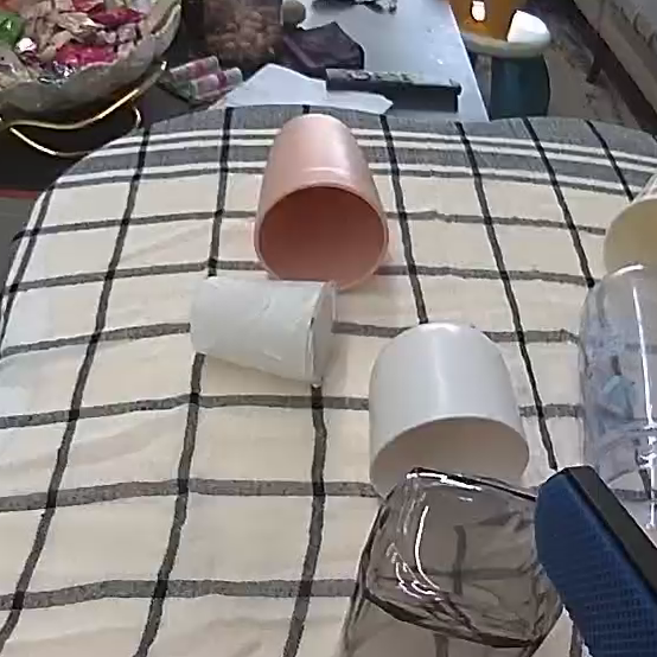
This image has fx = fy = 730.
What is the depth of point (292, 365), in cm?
34.5
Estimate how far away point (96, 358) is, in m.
0.381
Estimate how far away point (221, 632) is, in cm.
26.5
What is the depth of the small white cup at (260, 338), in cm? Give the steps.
True size ≈ 4.5 cm
Edge pixels: (258, 371), (265, 279)
Size in pixels = √((265 - 258)² + (371 - 279)²) = 92 px
Distance = focal length × true size / size in pixels = 730 × 4.5 / 92 = 35.7 cm
